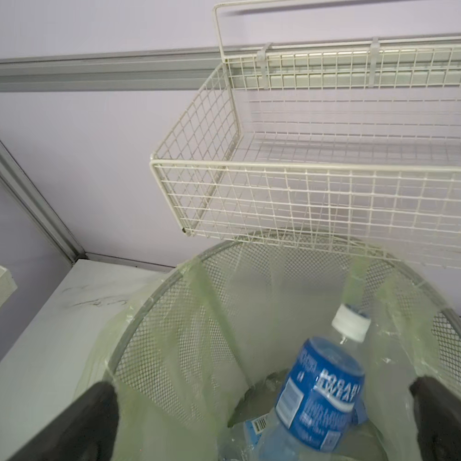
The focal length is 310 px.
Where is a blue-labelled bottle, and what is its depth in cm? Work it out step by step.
Position in the image: (310, 417)
Opposite edges: (278, 398), (345, 430)
Size in the image = sqrt((345 - 278)**2 + (430 - 398)**2) = 74 px
Physical size ~ 5.5 cm
Distance from the camera = focal length * physical size / size in the image = 310 * 5.5 / 74 = 23.0 cm
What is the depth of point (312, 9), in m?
0.283
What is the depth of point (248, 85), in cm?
32.9
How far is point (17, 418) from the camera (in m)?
0.496
